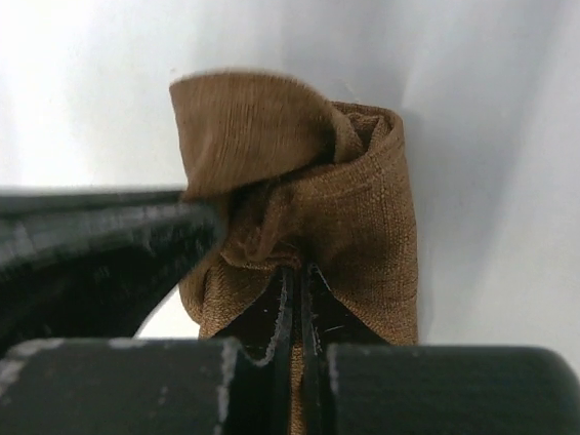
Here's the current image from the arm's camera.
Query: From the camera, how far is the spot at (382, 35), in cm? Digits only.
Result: 13.2
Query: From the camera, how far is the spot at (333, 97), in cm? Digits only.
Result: 14.4
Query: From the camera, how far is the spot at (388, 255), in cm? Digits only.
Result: 13.2
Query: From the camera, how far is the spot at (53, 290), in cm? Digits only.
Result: 8.0
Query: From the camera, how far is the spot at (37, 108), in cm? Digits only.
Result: 24.5
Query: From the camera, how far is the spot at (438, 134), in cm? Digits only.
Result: 12.8
